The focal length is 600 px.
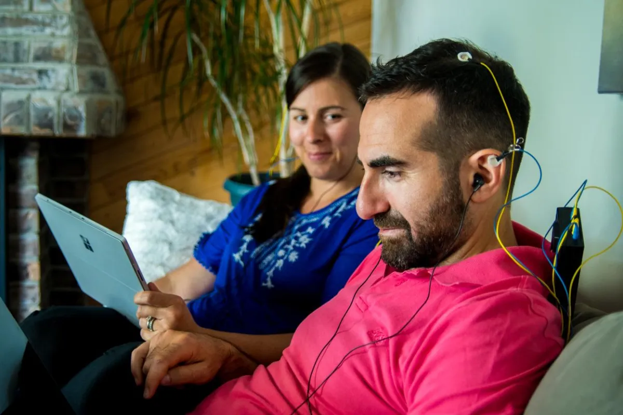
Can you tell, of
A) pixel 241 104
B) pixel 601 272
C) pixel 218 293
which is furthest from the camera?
pixel 241 104

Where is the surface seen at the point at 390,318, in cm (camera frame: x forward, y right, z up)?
(86, 11, -16)

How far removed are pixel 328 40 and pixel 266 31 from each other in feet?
0.89

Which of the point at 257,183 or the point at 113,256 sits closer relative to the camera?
the point at 113,256

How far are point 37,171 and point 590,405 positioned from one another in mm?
2292

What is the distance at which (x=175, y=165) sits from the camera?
270cm

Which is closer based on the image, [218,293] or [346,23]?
[218,293]

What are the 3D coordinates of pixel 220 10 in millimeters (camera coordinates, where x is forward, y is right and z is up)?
(2314, -353, 765)

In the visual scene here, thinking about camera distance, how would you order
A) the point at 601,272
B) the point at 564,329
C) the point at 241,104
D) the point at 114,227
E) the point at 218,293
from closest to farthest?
1. the point at 564,329
2. the point at 601,272
3. the point at 218,293
4. the point at 241,104
5. the point at 114,227

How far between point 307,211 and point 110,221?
60.3 inches

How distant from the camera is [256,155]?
2656mm

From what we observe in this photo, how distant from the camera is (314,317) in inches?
40.7

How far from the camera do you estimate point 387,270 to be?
102 centimetres

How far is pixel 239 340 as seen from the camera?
1212mm

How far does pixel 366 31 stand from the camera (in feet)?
8.55

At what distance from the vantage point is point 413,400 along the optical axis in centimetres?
77

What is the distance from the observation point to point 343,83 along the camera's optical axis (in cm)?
146

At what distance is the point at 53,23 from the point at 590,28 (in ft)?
6.41

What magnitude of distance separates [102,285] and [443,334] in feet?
2.73

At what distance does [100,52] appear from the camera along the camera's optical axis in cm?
237

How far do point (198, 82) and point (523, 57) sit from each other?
5.01 feet

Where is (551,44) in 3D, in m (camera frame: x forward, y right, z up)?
(1.08, 0.43, 0.29)

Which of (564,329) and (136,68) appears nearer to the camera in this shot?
(564,329)
